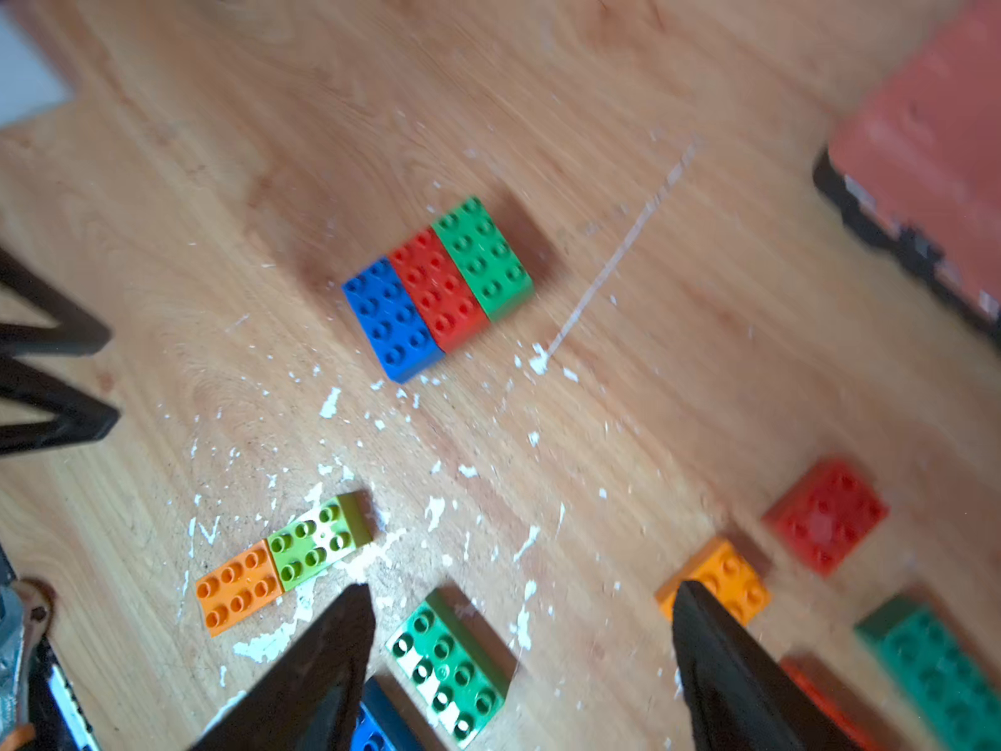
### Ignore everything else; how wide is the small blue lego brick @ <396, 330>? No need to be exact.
3 cm

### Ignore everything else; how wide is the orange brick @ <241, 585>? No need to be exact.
3 cm

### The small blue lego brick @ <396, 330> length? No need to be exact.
7 cm

